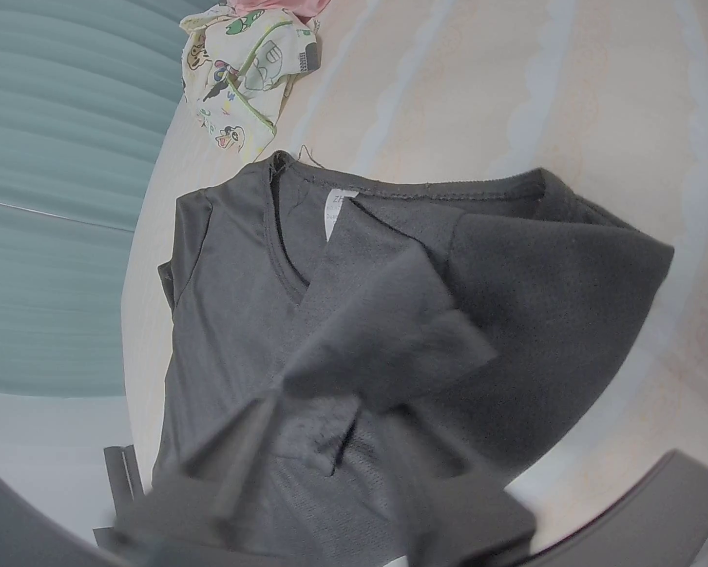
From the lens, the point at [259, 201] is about 18.1 cm away.
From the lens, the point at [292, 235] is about 16.1 cm away.
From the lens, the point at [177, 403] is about 26.1 cm away.
